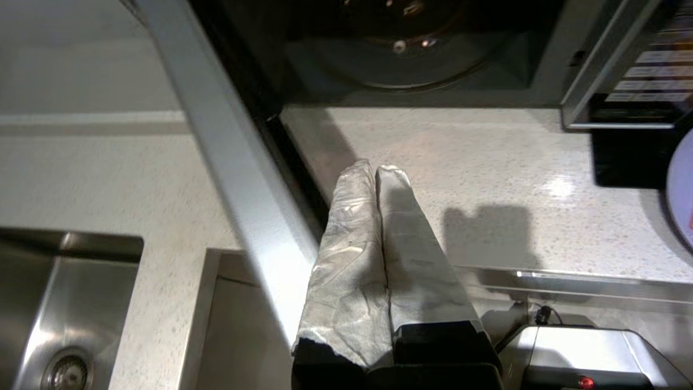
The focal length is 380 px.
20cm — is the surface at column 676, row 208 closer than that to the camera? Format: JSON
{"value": false}

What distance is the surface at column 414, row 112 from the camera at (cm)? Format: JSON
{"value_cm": 52.1}

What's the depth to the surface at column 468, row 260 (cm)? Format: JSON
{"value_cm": 44.9}

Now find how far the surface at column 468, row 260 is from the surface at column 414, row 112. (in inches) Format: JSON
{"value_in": 8.2}

